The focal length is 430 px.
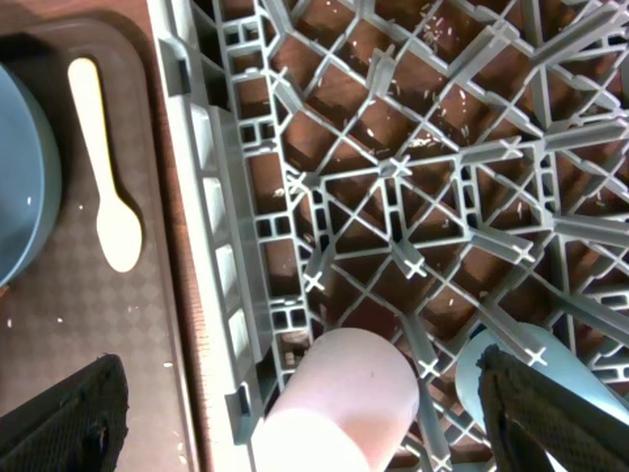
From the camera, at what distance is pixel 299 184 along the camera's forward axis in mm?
288

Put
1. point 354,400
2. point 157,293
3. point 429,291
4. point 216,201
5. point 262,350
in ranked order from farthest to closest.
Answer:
point 157,293 > point 429,291 > point 262,350 > point 216,201 > point 354,400

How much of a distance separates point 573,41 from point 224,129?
0.20m

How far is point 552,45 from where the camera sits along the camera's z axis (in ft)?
0.83

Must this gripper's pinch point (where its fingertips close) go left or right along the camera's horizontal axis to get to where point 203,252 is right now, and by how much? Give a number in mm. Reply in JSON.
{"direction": "left", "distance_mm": 53}

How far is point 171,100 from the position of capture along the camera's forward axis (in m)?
0.21

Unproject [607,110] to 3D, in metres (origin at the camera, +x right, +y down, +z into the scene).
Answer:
(0.181, -0.078, 0.270)

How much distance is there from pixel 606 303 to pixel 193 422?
1.029ft

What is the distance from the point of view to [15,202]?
1.067 feet

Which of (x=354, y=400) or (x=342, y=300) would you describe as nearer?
(x=354, y=400)

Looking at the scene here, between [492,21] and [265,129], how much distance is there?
0.524 ft

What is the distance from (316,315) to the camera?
30.7 cm

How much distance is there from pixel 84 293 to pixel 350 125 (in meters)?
0.24

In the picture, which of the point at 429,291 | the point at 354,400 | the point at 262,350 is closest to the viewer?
the point at 354,400

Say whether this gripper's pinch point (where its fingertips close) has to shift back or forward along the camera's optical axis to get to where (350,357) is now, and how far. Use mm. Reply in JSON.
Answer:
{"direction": "forward", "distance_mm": 145}

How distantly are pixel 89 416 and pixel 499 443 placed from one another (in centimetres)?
8.3

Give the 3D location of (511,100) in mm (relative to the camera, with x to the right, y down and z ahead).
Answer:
(123, -85, 271)

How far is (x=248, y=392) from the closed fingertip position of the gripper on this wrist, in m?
0.17

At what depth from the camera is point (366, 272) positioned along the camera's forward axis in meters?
0.30

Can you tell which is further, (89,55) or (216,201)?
(89,55)

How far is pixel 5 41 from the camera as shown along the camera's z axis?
0.31 meters

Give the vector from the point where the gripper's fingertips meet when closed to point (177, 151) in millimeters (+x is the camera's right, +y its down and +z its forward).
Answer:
(-65, -78, 119)

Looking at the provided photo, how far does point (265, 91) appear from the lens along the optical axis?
294mm

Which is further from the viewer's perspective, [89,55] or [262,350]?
[89,55]

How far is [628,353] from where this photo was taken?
0.29 m

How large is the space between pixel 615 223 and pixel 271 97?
0.23 metres

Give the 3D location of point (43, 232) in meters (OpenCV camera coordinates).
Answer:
(-0.197, -0.002, 0.299)
